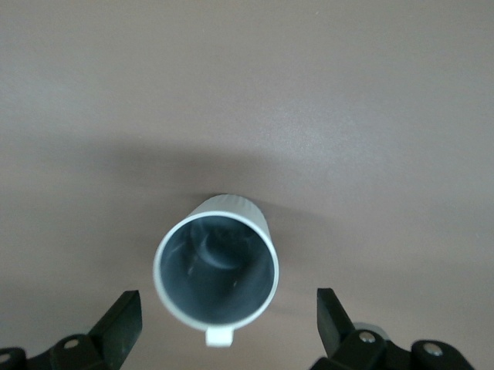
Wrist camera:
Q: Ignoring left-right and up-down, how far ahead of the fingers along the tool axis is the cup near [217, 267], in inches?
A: 4.2 in
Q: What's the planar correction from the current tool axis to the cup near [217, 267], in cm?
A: 1.7 cm to the left, 2.7 cm down
